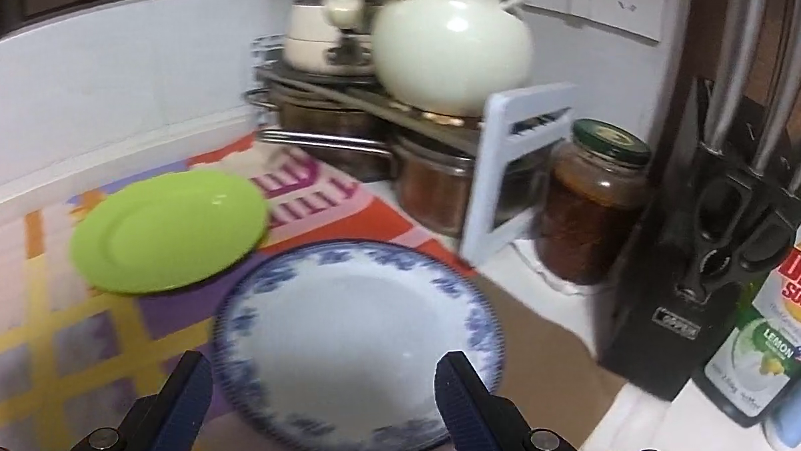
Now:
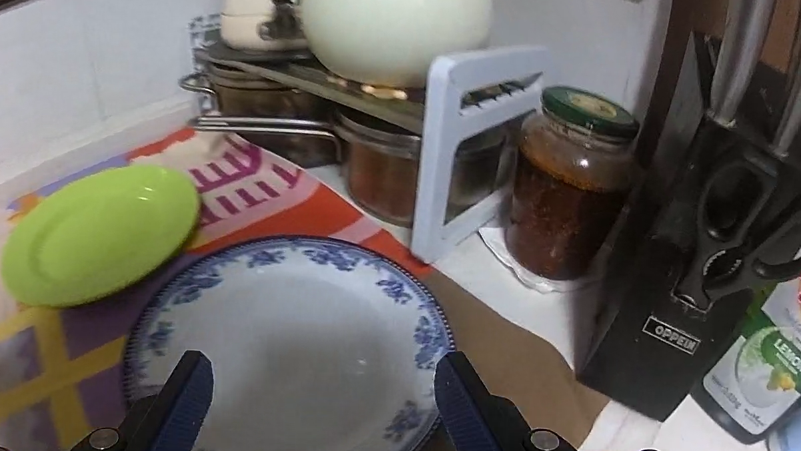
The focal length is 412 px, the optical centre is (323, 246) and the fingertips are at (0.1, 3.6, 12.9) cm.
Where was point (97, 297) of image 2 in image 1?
[174, 286]
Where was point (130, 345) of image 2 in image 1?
[217, 326]
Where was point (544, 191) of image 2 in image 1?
[571, 208]
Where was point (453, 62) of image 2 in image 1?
[506, 98]
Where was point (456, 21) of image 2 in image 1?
[505, 62]
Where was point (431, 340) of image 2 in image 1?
[480, 327]
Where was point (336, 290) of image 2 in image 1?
[396, 286]
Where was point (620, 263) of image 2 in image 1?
[632, 272]
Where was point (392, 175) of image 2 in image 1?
[442, 190]
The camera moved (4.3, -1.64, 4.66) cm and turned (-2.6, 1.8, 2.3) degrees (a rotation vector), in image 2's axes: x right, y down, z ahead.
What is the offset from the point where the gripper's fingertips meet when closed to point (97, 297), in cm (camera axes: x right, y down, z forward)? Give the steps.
In image 1: (174, 286)
Lens distortion: too large to triangulate
Depth: about 27.7 cm
Right of the camera: about -17.2 cm
Down from the camera: about 3.9 cm
From the fingertips = (right, down, depth) - fingertips = (-17.2, 3.9, 27.7) - (0.1, 3.6, 12.9) = (-17.3, 0.3, 14.8) cm
Would closing now pinch that exact spot? no
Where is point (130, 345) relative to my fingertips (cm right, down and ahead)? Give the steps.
In image 1: (217, 326)
Lens distortion: too large to triangulate
Depth: about 24.8 cm
Right of the camera: about -12.9 cm
Down from the camera: about 6.6 cm
From the fingertips = (right, down, depth) - fingertips = (-12.9, 6.6, 24.8) - (0.1, 3.6, 12.9) = (-13.0, 3.0, 11.9) cm
Would closing now pinch that exact spot? no
